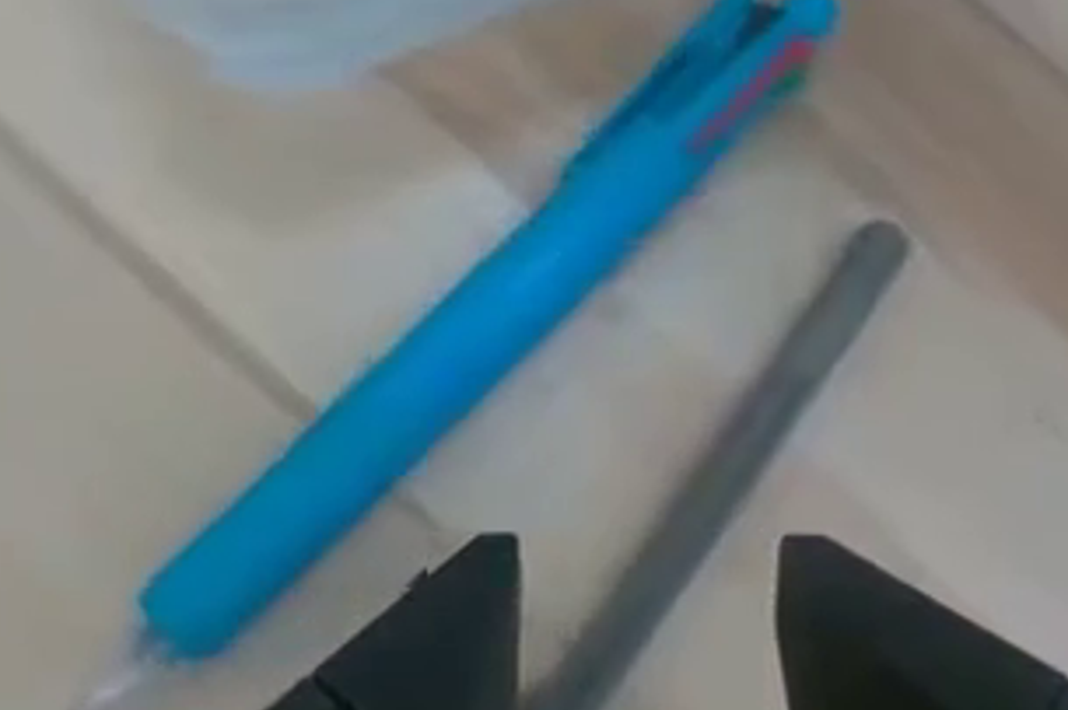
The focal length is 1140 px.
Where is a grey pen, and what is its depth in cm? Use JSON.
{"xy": [716, 508], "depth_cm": 16.6}
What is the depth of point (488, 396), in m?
0.165
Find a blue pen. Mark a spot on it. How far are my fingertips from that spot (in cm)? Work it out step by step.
Where the fingertips would meet: at (652, 578), depth ≈ 10.9 cm
Blue pen: at (491, 351), depth ≈ 15.5 cm
Forward = object depth − fingertip depth = 15.5 − 10.9 = 4.6 cm
Right of the fingertips ≈ -1.7 cm
Down from the fingertips ≈ -2.3 cm
Straight-line distance = √(forward² + right² + down²) = √(4.6² + (-1.7)² + (-2.3)²) = 5.4 cm
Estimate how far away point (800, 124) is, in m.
0.178
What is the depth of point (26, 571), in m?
0.153
